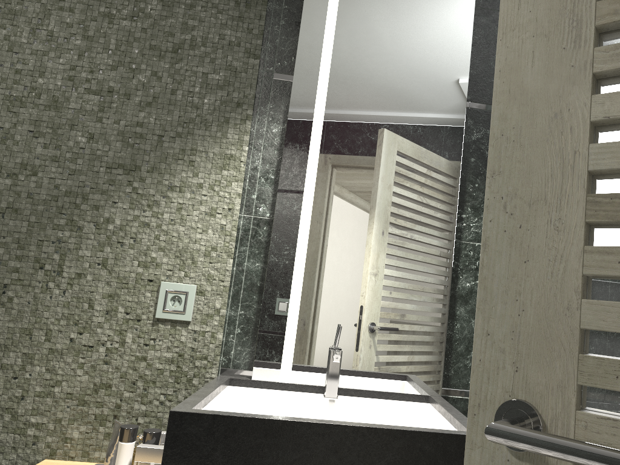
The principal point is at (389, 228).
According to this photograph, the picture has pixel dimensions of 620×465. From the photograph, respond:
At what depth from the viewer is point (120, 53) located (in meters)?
1.99

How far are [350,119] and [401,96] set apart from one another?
0.22 metres

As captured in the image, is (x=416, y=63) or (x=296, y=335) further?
(x=416, y=63)

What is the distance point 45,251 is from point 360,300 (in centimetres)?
112

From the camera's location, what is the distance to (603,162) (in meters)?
0.66

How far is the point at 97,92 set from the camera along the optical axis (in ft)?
6.41

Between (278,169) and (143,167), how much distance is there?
488mm

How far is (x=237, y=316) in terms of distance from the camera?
191cm

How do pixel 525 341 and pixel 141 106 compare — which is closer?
pixel 525 341

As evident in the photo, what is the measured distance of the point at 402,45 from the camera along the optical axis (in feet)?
6.83

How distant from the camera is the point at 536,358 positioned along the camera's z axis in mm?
664

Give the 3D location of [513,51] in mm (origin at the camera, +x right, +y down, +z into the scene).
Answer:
(180, -255, 764)

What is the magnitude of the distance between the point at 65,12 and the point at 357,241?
54.7 inches

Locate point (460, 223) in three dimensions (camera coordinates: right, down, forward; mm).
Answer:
(277, -19, 2059)

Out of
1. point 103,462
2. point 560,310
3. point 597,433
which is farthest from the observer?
point 103,462

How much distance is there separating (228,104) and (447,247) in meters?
0.99

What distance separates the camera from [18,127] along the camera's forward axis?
1905mm

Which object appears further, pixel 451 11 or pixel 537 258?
pixel 451 11

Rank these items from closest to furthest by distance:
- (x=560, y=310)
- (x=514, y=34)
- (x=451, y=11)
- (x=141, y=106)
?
(x=560, y=310)
(x=514, y=34)
(x=141, y=106)
(x=451, y=11)

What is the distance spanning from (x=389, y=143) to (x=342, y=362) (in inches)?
32.7

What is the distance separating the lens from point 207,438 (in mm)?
1272

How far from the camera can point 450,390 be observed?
1.97m

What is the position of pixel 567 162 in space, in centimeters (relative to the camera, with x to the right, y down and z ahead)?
(23, -9, 69)
